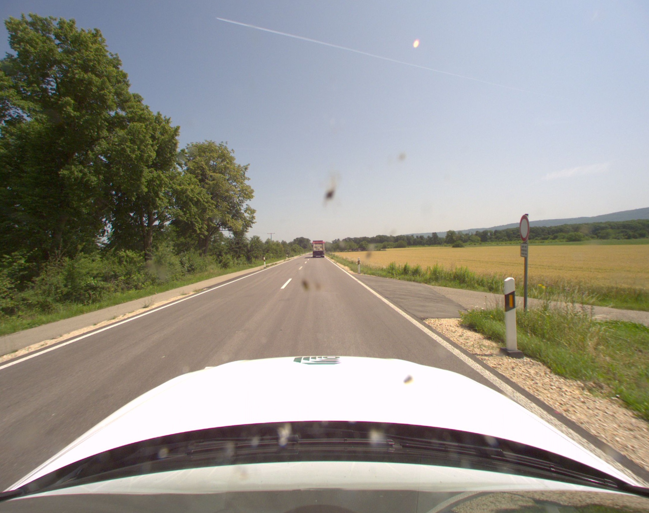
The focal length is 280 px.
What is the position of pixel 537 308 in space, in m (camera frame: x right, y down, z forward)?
(4.66, 1.12, 6.45)

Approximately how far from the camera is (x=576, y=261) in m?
28.6

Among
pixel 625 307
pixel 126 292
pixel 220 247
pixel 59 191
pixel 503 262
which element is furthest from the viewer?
pixel 220 247

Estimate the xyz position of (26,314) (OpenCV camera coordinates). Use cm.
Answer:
(-1000, 190, 914)

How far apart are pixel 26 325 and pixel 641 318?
59.4 feet

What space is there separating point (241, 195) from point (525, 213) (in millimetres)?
32587

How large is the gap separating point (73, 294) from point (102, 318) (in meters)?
3.87

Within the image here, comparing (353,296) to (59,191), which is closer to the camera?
(353,296)

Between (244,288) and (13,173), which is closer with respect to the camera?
(244,288)

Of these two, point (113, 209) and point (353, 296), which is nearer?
point (353, 296)

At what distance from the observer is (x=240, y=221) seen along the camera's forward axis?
1381 inches

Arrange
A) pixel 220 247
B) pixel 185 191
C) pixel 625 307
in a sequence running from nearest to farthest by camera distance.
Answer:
pixel 625 307 < pixel 185 191 < pixel 220 247

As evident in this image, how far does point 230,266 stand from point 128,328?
2536 cm

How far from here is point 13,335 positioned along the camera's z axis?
22.8 feet

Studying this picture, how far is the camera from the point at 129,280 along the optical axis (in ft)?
46.8

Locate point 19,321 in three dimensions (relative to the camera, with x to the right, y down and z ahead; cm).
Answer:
(-884, 187, 789)

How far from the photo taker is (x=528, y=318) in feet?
20.4

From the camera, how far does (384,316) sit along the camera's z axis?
22.0 ft

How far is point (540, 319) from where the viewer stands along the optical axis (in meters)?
5.96

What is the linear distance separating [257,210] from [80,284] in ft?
92.7

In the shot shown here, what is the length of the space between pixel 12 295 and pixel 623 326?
687 inches

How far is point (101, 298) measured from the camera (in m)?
11.7

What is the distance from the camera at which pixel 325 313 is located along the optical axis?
691 cm
